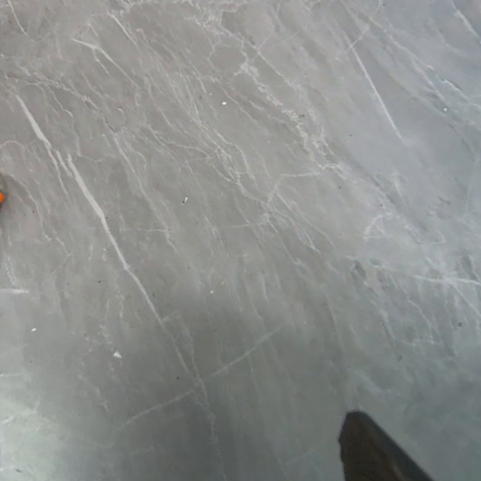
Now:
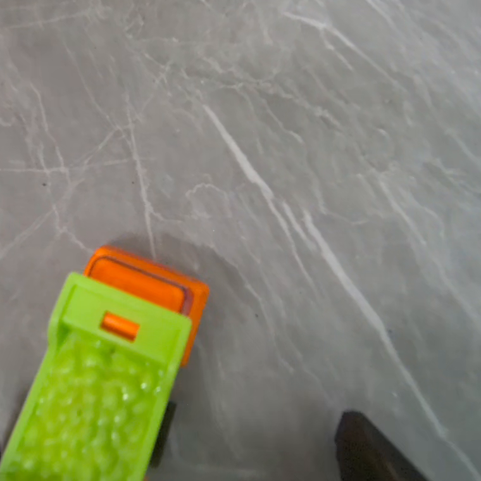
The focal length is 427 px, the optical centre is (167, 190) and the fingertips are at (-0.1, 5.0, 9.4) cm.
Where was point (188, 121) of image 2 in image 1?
[5, 104]
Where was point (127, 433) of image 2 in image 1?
out of view
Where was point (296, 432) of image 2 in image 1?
[47, 270]
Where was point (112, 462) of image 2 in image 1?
out of view
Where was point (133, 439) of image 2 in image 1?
out of view
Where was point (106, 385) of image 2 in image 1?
out of view
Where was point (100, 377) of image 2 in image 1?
out of view
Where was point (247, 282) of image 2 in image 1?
[30, 194]
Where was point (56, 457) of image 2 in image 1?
out of view
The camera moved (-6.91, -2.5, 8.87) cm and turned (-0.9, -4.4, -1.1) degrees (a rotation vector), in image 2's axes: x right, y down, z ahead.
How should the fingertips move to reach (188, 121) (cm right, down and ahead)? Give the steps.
In image 1: (5, 104)
Lens distortion: small
Without the rotation = (5, 104) rotated by (0.9, 4.4, 1.1) degrees = (43, 97)
Disparity in x = 43 − 188 = -145 px
Pixels from centre = 43 − 167 = -124 px
Depth = (focal length × move right − pixels from centre × move ahead) ÷ disparity = (427 × (-6.91) − (-124) × 8.87) ÷ (-145) = (-2950.57 − (-1099.88)) ÷ (-145) = -1850.69 ÷ (-145) = 12.8 cm
Right of the camera ≈ 0.6 cm
Down from the camera ≈ -1.9 cm
From the fingertips = (right, down, depth) − fingertips = (0.6, -1.9, 12.8) − (-0.1, 5.0, 9.4) = (0.7, -6.9, 3.4) cm
Would the fingertips close on that exact spot? no
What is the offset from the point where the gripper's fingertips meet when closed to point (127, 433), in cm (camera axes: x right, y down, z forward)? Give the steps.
In image 1: out of view, so can't triangulate
Depth ≈ 7.8 cm
Right of the camera ≈ -0.7 cm
Down from the camera ≈ 4.2 cm
From the fingertips = (right, down, depth) − fingertips = (-0.7, 4.2, 7.8) − (-0.1, 5.0, 9.4) = (-0.6, -0.8, -1.6) cm
Would the fingertips close on that exact spot? maybe
